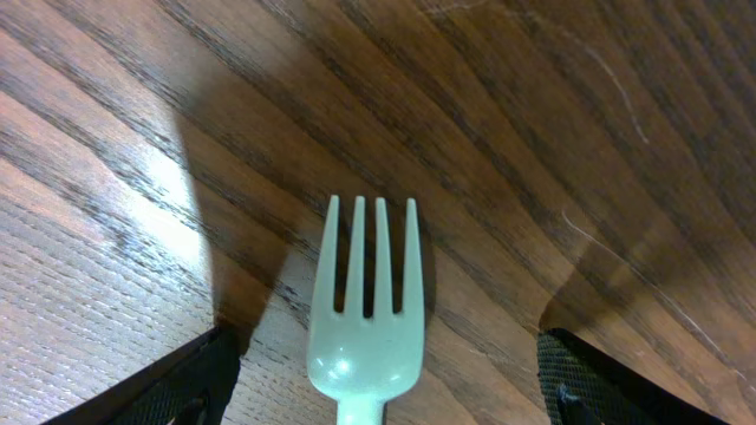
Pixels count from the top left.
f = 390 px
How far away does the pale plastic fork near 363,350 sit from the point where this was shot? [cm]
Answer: 8.6 centimeters
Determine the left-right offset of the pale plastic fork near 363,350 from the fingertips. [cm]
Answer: Left by 0.3 centimeters
